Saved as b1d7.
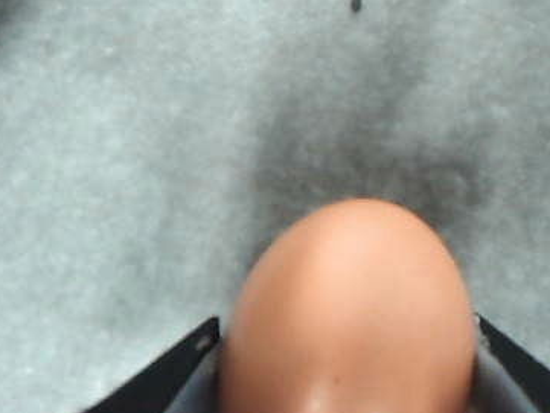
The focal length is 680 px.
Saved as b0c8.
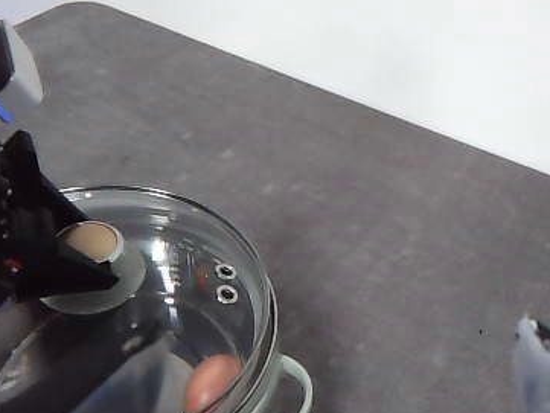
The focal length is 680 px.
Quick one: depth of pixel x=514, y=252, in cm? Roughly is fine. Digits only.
75
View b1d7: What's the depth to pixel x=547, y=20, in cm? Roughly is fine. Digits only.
13
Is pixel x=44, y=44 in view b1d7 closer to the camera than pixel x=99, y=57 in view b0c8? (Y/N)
Y
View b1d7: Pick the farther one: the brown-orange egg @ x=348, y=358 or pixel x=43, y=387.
pixel x=43, y=387
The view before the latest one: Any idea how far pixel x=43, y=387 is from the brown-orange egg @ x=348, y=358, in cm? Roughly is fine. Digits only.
9
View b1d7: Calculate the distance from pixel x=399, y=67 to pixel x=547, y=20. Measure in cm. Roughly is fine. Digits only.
3
